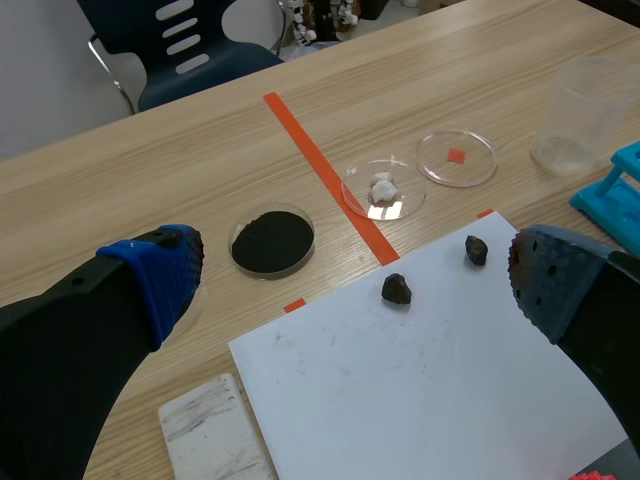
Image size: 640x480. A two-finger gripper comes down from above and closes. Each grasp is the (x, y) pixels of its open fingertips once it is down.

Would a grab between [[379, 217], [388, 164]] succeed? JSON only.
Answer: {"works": true}

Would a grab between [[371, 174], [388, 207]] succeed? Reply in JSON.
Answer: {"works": true}

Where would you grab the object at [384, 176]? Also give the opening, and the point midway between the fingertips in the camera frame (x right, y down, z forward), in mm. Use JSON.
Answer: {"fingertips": [[354, 194], [409, 184]], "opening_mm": 61, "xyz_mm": [64, -63, 430]}

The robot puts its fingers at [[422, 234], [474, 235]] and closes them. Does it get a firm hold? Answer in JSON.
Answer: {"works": false, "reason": "slips"}

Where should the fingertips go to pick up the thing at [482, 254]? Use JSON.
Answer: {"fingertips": [[453, 255], [494, 252]]}

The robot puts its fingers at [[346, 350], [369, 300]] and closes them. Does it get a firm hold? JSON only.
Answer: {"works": false, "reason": "misses"}

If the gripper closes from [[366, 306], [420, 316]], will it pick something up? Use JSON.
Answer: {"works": false, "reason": "slips"}

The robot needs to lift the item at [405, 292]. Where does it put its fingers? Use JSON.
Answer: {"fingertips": [[370, 288], [422, 297]]}

